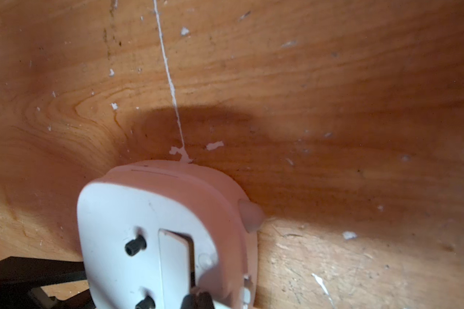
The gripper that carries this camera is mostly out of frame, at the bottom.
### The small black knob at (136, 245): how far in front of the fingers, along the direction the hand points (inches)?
About 0.6 inches.

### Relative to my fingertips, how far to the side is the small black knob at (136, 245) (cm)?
Left by 2.6 centimeters.

